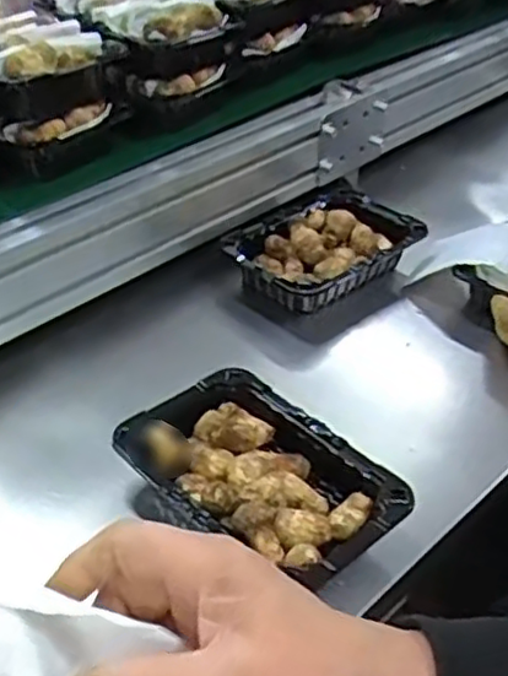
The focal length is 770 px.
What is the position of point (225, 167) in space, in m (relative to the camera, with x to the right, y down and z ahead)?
(-0.028, -0.166, 0.761)

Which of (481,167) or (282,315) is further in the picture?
(481,167)

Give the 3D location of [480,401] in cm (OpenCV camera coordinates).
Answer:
(18.7, 5.3, 64.0)

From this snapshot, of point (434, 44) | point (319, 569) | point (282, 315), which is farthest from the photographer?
point (434, 44)

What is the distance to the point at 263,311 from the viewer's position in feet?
2.391

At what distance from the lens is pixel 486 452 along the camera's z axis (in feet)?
1.972

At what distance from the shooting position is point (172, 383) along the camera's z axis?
65.0 cm

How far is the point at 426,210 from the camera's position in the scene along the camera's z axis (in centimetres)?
100.0

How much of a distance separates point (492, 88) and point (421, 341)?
587 mm

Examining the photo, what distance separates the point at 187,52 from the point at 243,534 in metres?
0.455

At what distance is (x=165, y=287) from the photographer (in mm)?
721

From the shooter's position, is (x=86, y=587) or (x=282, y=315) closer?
(x=86, y=587)

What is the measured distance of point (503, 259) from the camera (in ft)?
2.338

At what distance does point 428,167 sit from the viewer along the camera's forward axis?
99.7 centimetres

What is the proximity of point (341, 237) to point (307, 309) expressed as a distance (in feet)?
0.315

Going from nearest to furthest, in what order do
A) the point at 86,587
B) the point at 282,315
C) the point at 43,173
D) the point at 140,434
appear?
the point at 86,587
the point at 140,434
the point at 43,173
the point at 282,315

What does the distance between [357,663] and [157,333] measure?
1.465ft

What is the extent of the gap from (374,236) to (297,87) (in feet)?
0.613

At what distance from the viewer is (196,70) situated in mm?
744

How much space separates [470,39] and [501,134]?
0.431 ft

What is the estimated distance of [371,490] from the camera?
52.2 centimetres

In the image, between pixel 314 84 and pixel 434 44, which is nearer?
pixel 314 84

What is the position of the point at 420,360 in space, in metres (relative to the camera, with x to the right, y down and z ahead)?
(0.144, 0.019, 0.673)
